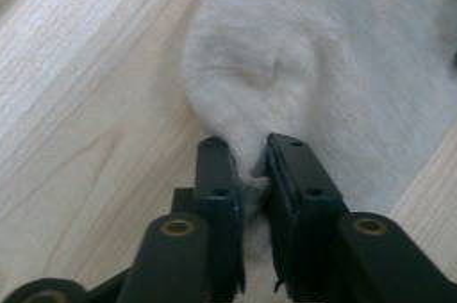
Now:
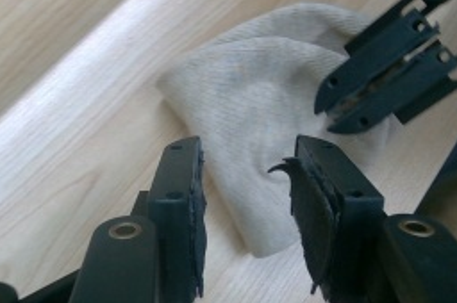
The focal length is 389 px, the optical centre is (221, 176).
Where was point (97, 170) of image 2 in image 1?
[116, 127]
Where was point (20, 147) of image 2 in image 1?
[3, 98]
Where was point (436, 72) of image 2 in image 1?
moved
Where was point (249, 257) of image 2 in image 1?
hidden
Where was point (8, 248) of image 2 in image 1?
[1, 245]
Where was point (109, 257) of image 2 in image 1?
on the gripper
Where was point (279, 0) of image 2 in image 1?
out of view
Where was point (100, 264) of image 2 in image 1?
on the gripper
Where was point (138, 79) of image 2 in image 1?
out of view
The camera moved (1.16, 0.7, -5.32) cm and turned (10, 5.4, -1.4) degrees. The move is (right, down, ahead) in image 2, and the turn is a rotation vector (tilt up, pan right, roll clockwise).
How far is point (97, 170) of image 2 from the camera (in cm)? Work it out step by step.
Match in image 1: (116, 127)
Lens distortion: small
Corrected for the turn = (116, 127) rotated by (-10, -5.4, 1.4) degrees = (77, 192)
Disparity in y = 192 - 170 = 22 px
Pixels from centre = 192 - 176 = 16 px
Depth = (focal length · move down - pixels from centre · move ahead) / disparity = (389 · 0.7 - 16 · (-5.32)) / 22 = (272.3 - (-85.12)) / 22 = 357.42 / 22 = 16.2 cm
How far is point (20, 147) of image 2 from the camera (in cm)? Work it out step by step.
Match in image 1: (3, 98)
Lens distortion: small
Corrected for the turn = (3, 98) rotated by (-10, -5.4, 1.4) degrees = (-41, 158)
Disparity in x = -41 - 20 = -61 px
Pixels from centre = -41 - 221 = -262 px
Depth = (focal length · move right - pixels from centre · move ahead) / disparity = (389 · 1.16 - (-262) · (-5.32)) / (-61) = (451.24 - 1393.84) / (-61) = -942.6 / (-61) = 15.5 cm
